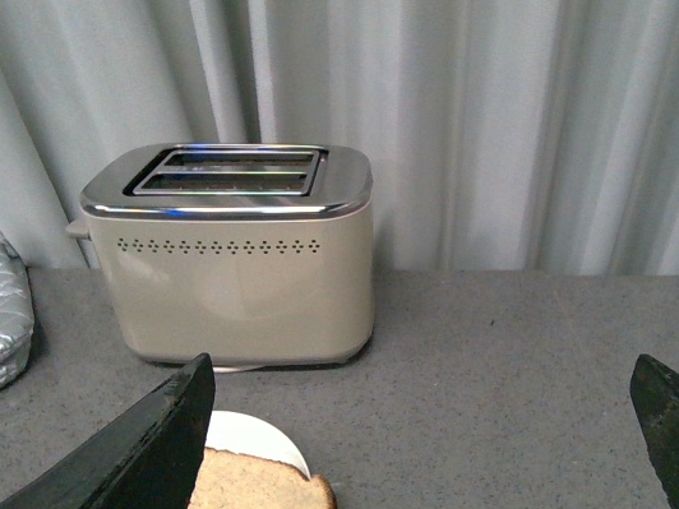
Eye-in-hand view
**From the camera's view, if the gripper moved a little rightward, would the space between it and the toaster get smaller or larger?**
Larger.

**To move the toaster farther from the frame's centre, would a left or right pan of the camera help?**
Right.

